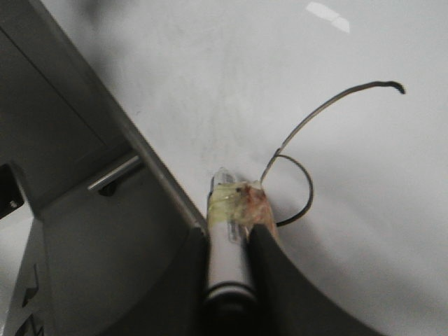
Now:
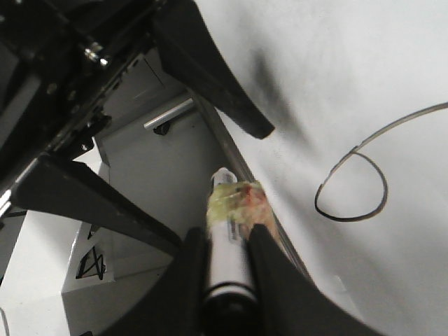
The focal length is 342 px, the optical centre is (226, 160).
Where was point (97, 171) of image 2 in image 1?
[29, 228]
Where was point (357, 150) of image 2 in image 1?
[280, 153]
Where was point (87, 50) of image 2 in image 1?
out of view
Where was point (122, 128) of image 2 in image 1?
[65, 194]
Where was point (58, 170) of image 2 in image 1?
out of view
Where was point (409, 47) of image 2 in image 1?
[305, 51]
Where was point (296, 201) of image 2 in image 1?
hidden
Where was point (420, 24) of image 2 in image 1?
[310, 30]
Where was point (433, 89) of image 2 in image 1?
[331, 83]
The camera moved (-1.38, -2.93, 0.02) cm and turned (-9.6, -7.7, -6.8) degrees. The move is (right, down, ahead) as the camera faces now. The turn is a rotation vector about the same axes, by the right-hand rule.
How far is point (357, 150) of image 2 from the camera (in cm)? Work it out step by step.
In image 1: (280, 153)
Lens distortion: small
With the camera's turn undone = (280, 153) rotated by (9.6, 7.7, 6.8) degrees = (334, 103)
Parallax in y = 103 - 150 = -47 px
Pixels from centre = 103 - 160 = -57 px
Depth = (focal length × move down - pixels from centre × move ahead) / parallax = (342 × (-2.93) - (-57) × 0.02) / (-47) = (-1002.06 - (-1.14)) / (-47) = -1000.92 / (-47) = 21.3 cm
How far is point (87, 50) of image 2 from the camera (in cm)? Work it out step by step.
In image 1: out of view, so can't triangulate
Depth by eye ≈ 13.9 cm
